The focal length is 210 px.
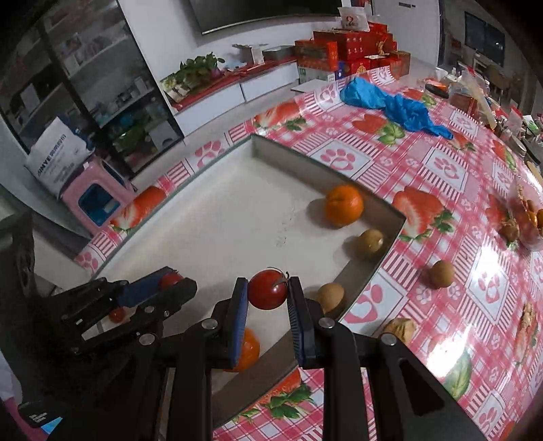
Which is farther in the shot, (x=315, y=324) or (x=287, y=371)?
(x=287, y=371)

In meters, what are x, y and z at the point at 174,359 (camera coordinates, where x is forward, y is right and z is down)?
(0.062, -0.035, 0.048)

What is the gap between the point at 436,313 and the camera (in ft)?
0.439

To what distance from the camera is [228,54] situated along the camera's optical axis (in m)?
1.235

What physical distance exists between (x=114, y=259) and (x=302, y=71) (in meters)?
1.987

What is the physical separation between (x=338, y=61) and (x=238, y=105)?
0.917m

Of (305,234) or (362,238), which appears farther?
(305,234)

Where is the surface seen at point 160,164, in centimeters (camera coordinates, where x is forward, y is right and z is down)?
(125.3, -73.1, -46.9)

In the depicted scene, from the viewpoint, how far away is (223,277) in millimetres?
193

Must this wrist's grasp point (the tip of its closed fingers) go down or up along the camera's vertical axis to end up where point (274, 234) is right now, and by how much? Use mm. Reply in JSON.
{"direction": "up", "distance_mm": 34}

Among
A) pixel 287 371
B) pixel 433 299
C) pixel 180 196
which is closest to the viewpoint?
pixel 287 371

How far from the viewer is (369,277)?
0.452ft

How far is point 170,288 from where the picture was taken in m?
0.137

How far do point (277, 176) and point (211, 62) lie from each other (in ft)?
5.014

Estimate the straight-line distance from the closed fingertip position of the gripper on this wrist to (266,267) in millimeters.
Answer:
61

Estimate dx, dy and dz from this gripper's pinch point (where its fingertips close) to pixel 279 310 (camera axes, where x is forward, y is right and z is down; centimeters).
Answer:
(3.8, 1.0, 3.0)

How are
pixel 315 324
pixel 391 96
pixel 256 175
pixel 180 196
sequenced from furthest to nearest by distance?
pixel 391 96 → pixel 256 175 → pixel 180 196 → pixel 315 324

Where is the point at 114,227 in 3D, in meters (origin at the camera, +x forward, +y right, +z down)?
(0.227, -0.204, -0.006)

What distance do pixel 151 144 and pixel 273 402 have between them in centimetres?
151.7

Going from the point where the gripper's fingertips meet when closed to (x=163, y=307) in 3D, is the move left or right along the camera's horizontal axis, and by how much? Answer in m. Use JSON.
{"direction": "left", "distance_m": 0.071}

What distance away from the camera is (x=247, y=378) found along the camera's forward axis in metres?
0.142

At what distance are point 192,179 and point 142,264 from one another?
120mm

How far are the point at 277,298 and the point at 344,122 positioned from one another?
12.05 inches

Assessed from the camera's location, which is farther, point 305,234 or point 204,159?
point 204,159

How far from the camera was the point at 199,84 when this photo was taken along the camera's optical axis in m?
1.218

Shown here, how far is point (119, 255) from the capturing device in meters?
0.203

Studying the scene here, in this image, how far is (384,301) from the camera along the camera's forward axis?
155 millimetres
